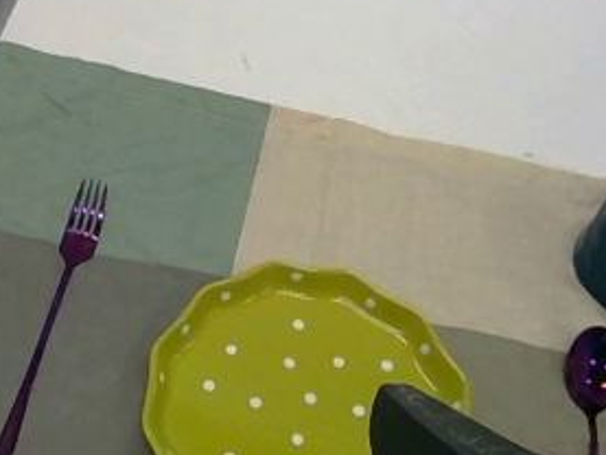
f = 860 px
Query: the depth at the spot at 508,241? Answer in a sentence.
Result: The distance from the camera to the spot at 508,241 is 62.3 centimetres.
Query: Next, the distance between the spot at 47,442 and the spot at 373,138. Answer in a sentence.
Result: Going straight from the spot at 47,442 to the spot at 373,138 covers 32.7 centimetres.
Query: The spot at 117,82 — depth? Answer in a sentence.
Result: The spot at 117,82 is at a depth of 63.8 centimetres.
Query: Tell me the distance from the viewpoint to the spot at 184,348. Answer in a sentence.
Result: The spot at 184,348 lies at roughly 51.9 centimetres from the camera.
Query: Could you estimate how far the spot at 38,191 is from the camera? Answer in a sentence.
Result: In this image, the depth of the spot at 38,191 is roughly 57.0 centimetres.
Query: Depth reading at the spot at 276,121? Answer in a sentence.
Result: The spot at 276,121 has a depth from the camera of 64.8 centimetres.
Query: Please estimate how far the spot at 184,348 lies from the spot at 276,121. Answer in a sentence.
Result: A string stretched from the spot at 184,348 to the spot at 276,121 would measure 20.6 centimetres.
